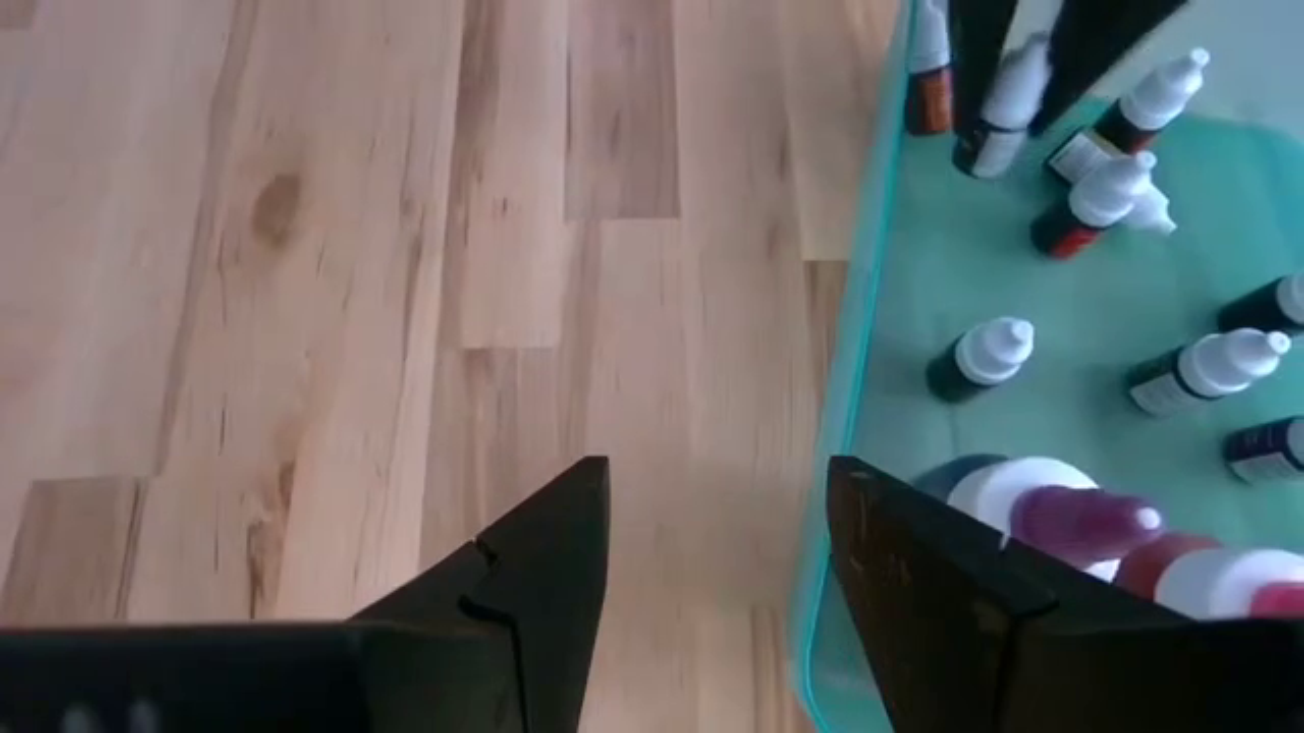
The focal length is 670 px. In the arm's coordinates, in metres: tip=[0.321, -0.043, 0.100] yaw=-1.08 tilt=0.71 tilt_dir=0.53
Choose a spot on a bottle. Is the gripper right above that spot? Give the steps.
Bottle: at (1207, 369)
Where the gripper would land: (707, 546)
Gap right in the picture ≈ 0.153 m
Gap up in the picture ≈ 0.050 m
Picture right, in the arm's axes = (cos(yaw), sin(yaw)) = (cos(-1.08), sin(-1.08)) = (0.471, -0.882)
Picture up, in the arm's axes = (-sin(yaw), cos(yaw)) = (0.882, 0.471)
Move = gap right · picture right + gap up · picture up = 0.153 · (0.471, -0.882) + 0.050 · (0.882, 0.471) = (0.116, -0.111) m
Target = tip + move = (0.321, -0.043) + (0.116, -0.111) = (0.437, -0.154) m
Distance to move = √(0.116² + (-0.111)²) = 0.161 m
Lined up (within 0.02 m)? 0.161 ≥ 0.02, so no
